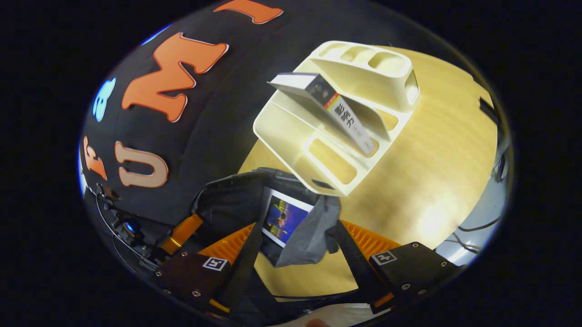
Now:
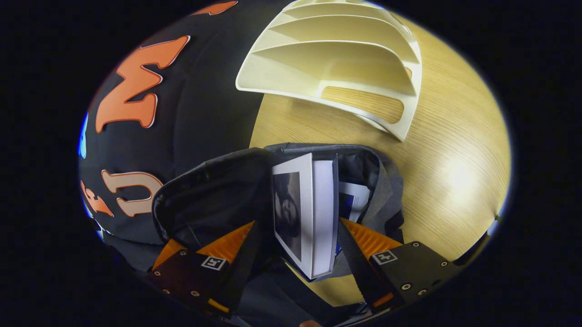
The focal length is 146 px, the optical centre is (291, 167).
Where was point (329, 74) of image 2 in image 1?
[321, 129]
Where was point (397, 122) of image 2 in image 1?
[347, 184]
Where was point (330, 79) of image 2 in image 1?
[320, 134]
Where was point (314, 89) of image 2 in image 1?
[306, 139]
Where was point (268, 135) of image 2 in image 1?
[265, 155]
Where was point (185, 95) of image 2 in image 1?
[210, 104]
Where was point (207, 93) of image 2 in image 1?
[228, 108]
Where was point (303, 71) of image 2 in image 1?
[303, 124]
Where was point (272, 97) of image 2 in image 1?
hidden
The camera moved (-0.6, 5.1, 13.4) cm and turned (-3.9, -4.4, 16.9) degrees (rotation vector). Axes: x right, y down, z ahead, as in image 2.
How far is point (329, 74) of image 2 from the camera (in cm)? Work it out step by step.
In image 1: (321, 129)
Lens distortion: too large to triangulate
Estimated depth ≈ 23.6 cm
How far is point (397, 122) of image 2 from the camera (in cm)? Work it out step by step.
In image 1: (347, 184)
Lens distortion: too large to triangulate
Estimated depth ≈ 16.3 cm
